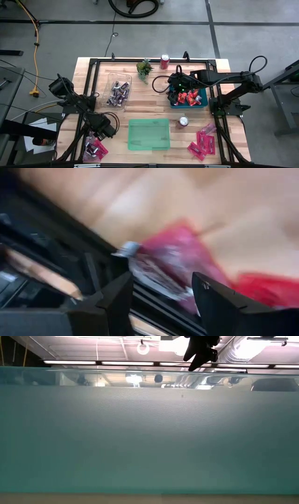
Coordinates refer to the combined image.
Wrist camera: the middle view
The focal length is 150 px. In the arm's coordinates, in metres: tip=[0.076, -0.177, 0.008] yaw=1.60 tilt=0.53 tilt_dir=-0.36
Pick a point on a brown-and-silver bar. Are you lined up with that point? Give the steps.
Brown-and-silver bar: pixel (140, 262)
Where the gripper would land: (168, 254)
Offset right in the picture ≈ -0.023 m
Offset up in the picture ≈ -0.007 m
Picture right, in the arm's axes = (cos(yaw), sin(yaw)) = (cos(1.60), sin(1.60)) = (-0.029, 1.000)
Picture up, in the arm's axes = (-sin(yaw), cos(yaw)) = (-1.000, -0.029)
Move = offset right · picture right + offset up · picture up = -0.023 · (-0.029, 1.000) + (-0.007) · (-1.000, -0.029) = (0.008, -0.023) m
Target = tip + move = (0.076, -0.177) + (0.008, -0.023) = (0.084, -0.200) m
Length of the move = √(0.008² + (-0.023)²) = 0.024 m
Lined up (within 0.02 m)? 0.024 ≥ 0.02, so no
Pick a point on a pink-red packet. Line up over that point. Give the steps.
Pink-red packet: pixel (186, 257)
Where the gripper would land: (168, 254)
Offset right in the picture ≈ 0.014 m
Offset up in the picture ≈ 0.001 m
Picture right, in the arm's axes = (cos(yaw), sin(yaw)) = (cos(1.60), sin(1.60)) = (-0.029, 1.000)
Picture up, in the arm's axes = (-sin(yaw), cos(yaw)) = (-1.000, -0.029)
Move = offset right · picture right + offset up · picture up = 0.014 · (-0.029, 1.000) + 0.001 · (-1.000, -0.029) = (-0.001, 0.014) m
Target = tip + move = (0.076, -0.177) + (-0.001, 0.014) = (0.075, -0.163) m
Length of the move = √((-0.001)² + 0.014²) = 0.014 m
Lined up already (within 0.02 m)? 0.014 < 0.02, so yes
